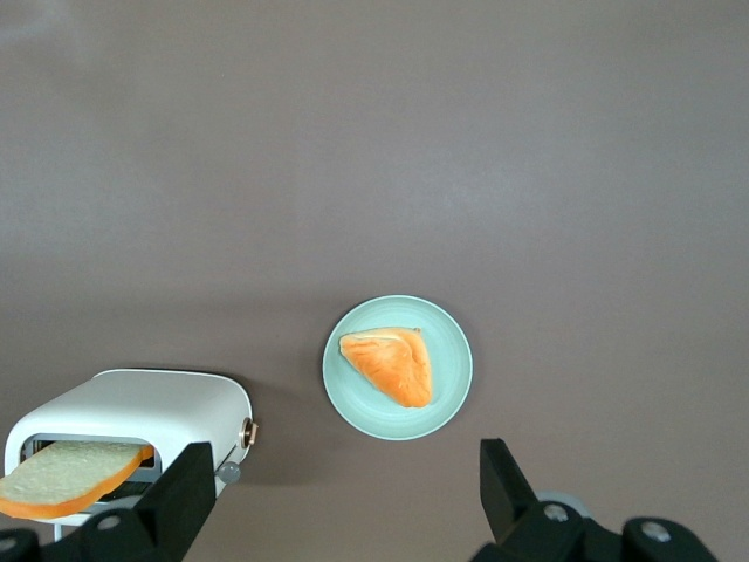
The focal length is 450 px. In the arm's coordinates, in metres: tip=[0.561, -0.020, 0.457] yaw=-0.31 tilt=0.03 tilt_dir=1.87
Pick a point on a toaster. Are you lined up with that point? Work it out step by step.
Toaster: pixel (167, 410)
Where the gripper would land: (381, 287)
Offset right in the image ≈ -0.239 m
Offset up in the image ≈ -0.119 m
Image right, in the arm's axes = (cos(yaw), sin(yaw)) = (cos(-0.31), sin(-0.31)) = (0.952, -0.305)
Image up, in the arm's axes = (-sin(yaw), cos(yaw)) = (0.305, 0.952)
Move = offset right · image right + offset up · image up = -0.239 · (0.952, -0.305) + (-0.119) · (0.305, 0.952) = (-0.264, -0.040) m
Goal = tip + move = (0.561, -0.020) + (-0.264, -0.040) = (0.297, -0.060) m
Length of the move = √((-0.264)² + (-0.040)²) = 0.267 m
Lined up (within 0.02 m)? 0.267 ≥ 0.02, so no
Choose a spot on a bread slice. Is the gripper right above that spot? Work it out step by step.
Bread slice: pixel (391, 356)
Where the gripper would land: (381, 287)
Offset right in the image ≈ 0.013 m
Offset up in the image ≈ -0.085 m
Image right, in the arm's axes = (cos(yaw), sin(yaw)) = (cos(-0.31), sin(-0.31)) = (0.952, -0.305)
Image up, in the arm's axes = (-sin(yaw), cos(yaw)) = (0.305, 0.952)
Move = offset right · image right + offset up · image up = 0.013 · (0.952, -0.305) + (-0.085) · (0.305, 0.952) = (-0.014, -0.085) m
Goal = tip + move = (0.561, -0.020) + (-0.014, -0.085) = (0.547, -0.105) m
Length of the move = √((-0.014)² + (-0.085)²) = 0.086 m
Lined up (within 0.02 m)? 0.086 ≥ 0.02, so no
